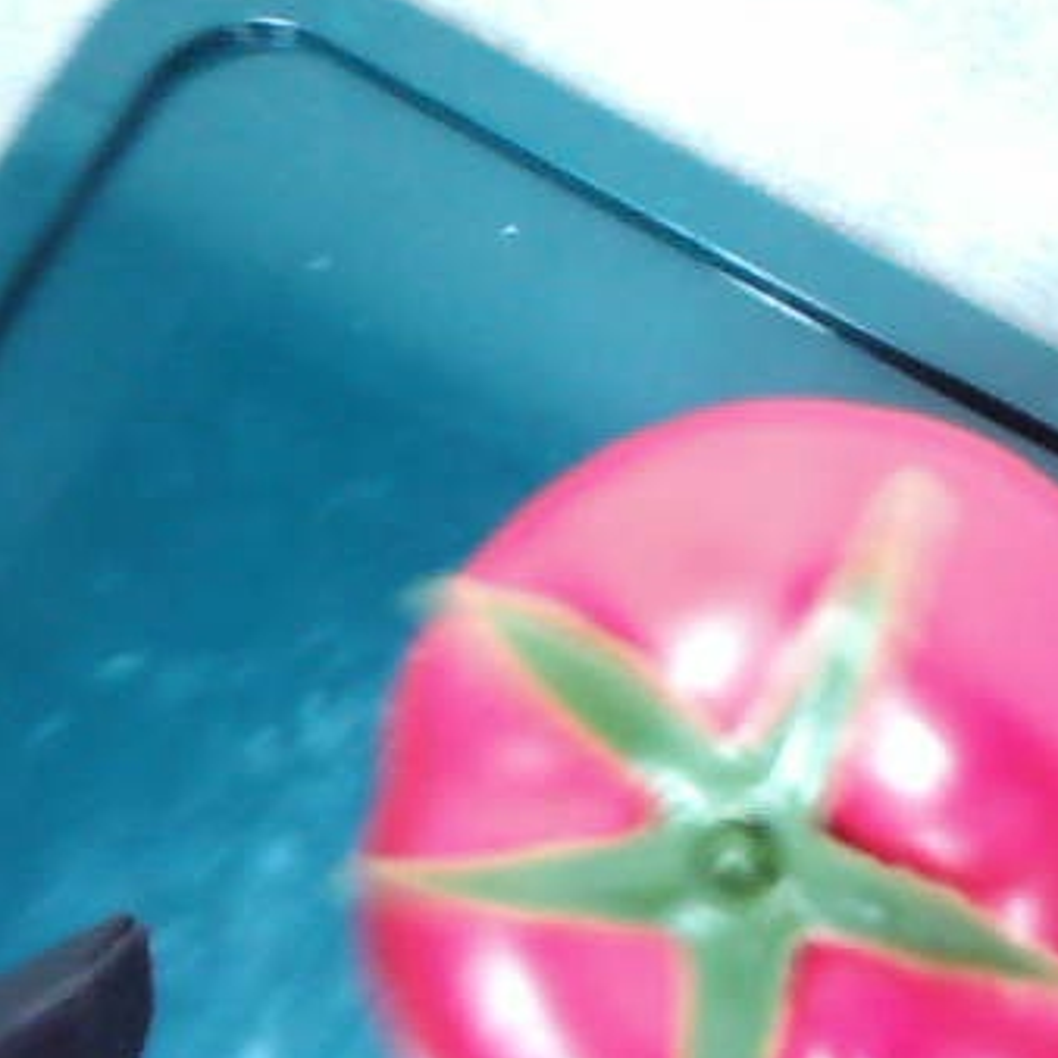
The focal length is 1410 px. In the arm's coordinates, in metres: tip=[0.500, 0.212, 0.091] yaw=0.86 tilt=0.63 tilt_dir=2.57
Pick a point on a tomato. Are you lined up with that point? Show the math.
Tomato: at (787, 846)
Where the gripper would land if lowered vertically: (681, 958)
Gap right in the image ≈ 0.009 m
Gap up in the image ≈ 0.008 m
Image right, in the arm's axes = (cos(yaw), sin(yaw)) = (cos(0.86), sin(0.86)) = (0.652, 0.758)
Image up, in the arm's axes = (-sin(yaw), cos(yaw)) = (-0.758, 0.652)
Move = gap right × image right + gap up × image up = 0.009 × (0.652, 0.758) + 0.008 × (-0.758, 0.652) = (0.000, 0.012) m
Target = tip + move = (0.500, 0.212) + (0.000, 0.012) = (0.500, 0.224) m
Length of the move = √(0.000² + 0.012²) = 0.012 m
Lined up (within 0.02 m)? 0.012 < 0.02, so yes
